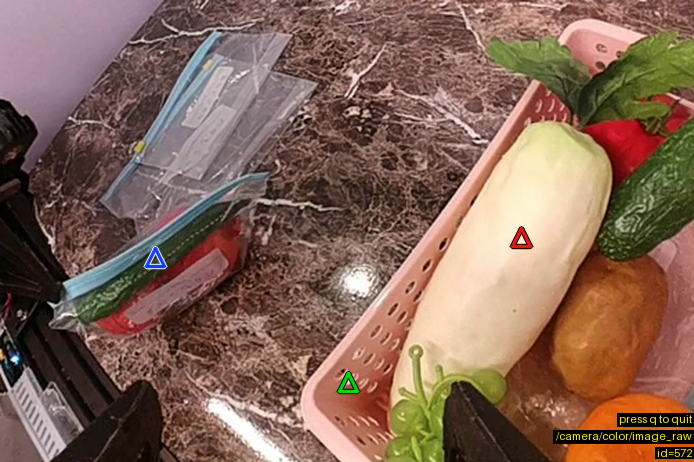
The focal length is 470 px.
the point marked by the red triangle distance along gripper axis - 4 inches
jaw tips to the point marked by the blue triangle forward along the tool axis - 7 inches
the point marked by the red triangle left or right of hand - right
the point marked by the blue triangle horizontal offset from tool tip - 4 inches left
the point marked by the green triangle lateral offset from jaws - 1 inch right
